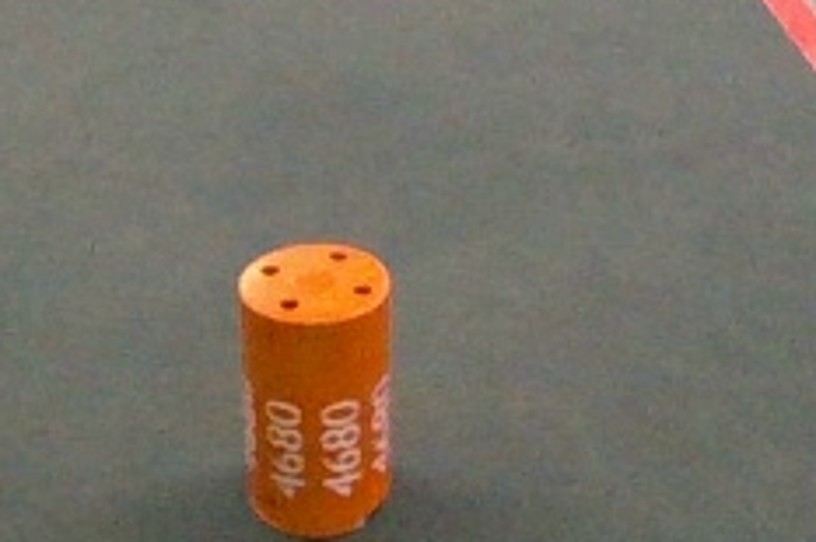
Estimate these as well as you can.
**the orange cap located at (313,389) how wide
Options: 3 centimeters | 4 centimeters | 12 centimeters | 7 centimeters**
4 centimeters

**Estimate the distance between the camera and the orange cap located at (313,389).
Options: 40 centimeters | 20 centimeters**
40 centimeters

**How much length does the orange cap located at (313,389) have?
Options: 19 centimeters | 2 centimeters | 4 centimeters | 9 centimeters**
9 centimeters

